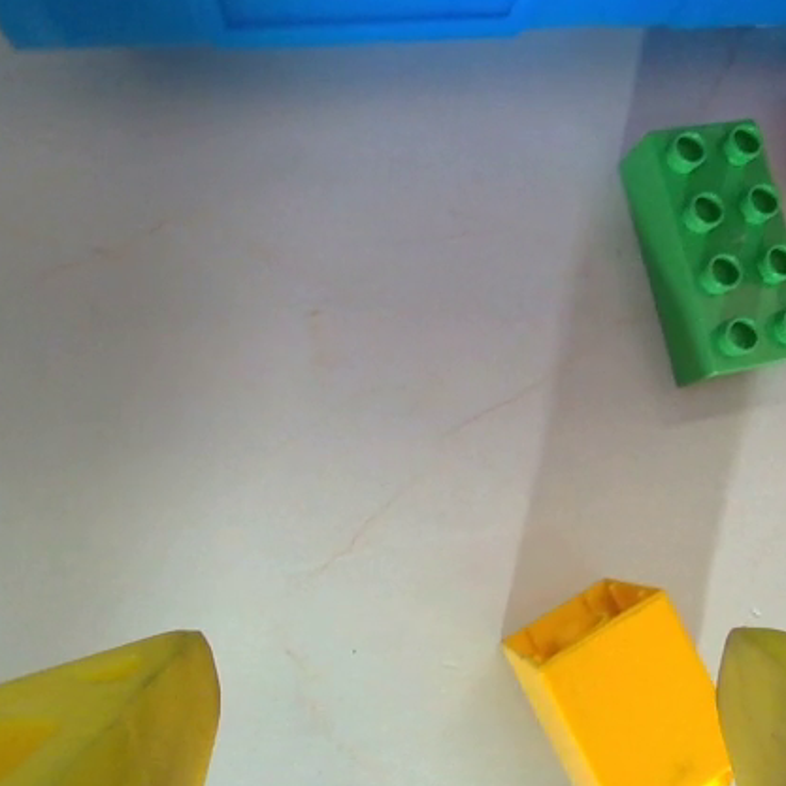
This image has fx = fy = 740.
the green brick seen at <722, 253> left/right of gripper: right
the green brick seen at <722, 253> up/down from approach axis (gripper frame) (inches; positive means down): -1.0
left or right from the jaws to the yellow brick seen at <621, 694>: right
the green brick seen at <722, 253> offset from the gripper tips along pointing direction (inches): 4.3
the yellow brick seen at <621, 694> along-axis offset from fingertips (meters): 0.038
